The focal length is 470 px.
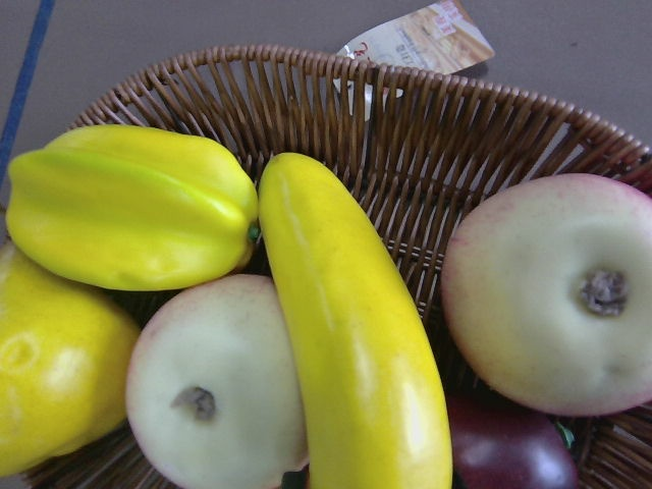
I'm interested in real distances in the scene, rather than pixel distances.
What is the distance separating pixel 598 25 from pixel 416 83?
104 mm

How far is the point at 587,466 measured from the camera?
192mm

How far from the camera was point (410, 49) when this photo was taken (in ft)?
0.742

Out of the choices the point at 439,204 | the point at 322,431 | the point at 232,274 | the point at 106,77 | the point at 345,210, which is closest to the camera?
the point at 322,431

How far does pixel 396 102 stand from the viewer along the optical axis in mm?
195

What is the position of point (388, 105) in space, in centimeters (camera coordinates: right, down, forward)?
(2.5, -5.7, 19.6)

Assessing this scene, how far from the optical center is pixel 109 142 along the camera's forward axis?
17.7 cm

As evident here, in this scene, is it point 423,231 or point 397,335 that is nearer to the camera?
point 397,335

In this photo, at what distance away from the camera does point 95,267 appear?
17.0 centimetres

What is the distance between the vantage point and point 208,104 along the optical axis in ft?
0.713

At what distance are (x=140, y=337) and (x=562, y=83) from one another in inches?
8.40

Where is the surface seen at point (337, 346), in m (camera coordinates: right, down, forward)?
(0.003, 0.027, 0.124)

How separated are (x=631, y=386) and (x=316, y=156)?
15.3 centimetres

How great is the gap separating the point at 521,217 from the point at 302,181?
7.2 centimetres

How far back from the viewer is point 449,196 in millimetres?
213

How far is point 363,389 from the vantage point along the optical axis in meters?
0.118

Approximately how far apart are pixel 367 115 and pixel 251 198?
6.9cm

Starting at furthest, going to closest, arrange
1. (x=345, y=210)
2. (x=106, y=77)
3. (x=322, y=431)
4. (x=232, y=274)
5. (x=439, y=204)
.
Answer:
1. (x=106, y=77)
2. (x=439, y=204)
3. (x=232, y=274)
4. (x=345, y=210)
5. (x=322, y=431)

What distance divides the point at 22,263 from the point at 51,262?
15mm

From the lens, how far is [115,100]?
0.697 ft

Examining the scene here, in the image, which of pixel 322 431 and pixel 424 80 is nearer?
pixel 322 431

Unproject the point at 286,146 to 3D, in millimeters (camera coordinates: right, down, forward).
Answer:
(-19, -47, 227)

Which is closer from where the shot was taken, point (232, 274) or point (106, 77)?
point (232, 274)
